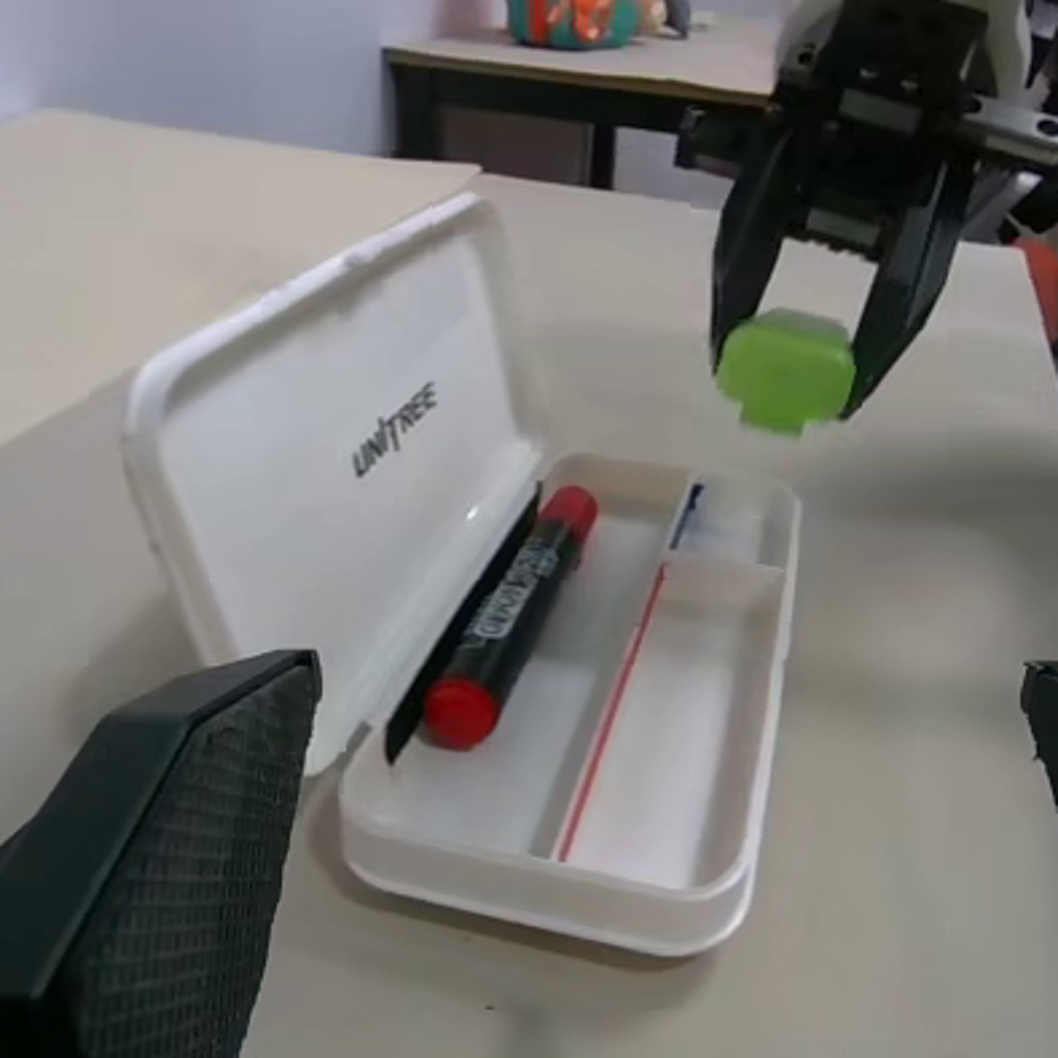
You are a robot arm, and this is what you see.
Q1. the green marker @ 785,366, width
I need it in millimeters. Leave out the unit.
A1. 30

